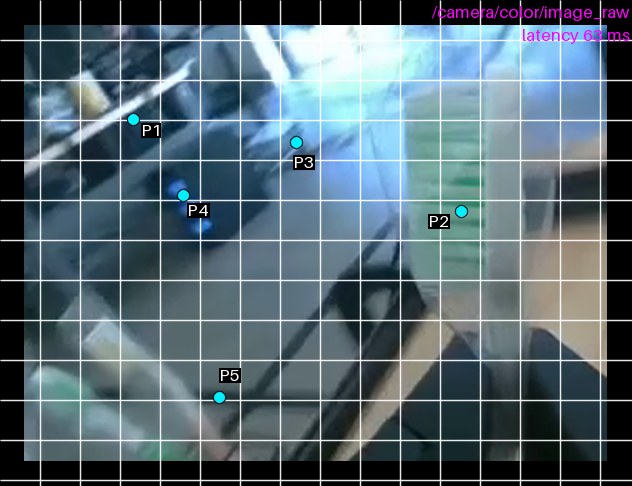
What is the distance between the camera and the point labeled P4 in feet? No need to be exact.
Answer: Close to 11 ft.
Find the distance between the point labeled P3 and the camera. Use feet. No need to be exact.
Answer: Depth: 15 ft.
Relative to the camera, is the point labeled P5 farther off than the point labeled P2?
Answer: yes
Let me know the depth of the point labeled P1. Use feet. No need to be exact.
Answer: 12 ft, roughly.
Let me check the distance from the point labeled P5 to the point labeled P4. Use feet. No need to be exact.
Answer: I'd say 5 ft.
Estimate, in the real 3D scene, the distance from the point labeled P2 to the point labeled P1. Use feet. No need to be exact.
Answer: Estimated: 12 ft.
